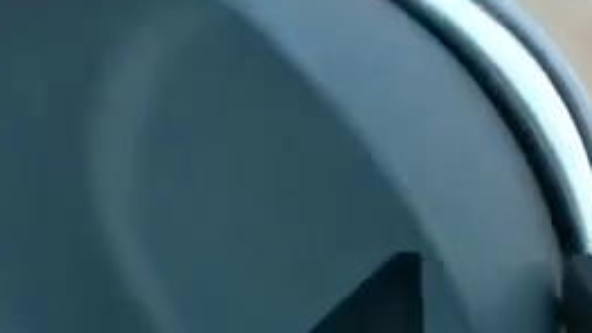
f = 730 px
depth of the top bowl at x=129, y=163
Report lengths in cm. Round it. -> roughly 19cm
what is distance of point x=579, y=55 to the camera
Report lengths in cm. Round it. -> roughly 25cm
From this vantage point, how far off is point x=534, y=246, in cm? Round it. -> roughly 11cm
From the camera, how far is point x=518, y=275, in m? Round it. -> roughly 0.10m
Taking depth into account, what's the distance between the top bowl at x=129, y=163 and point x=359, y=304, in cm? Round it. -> roughly 12cm
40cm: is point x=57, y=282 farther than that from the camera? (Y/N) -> N
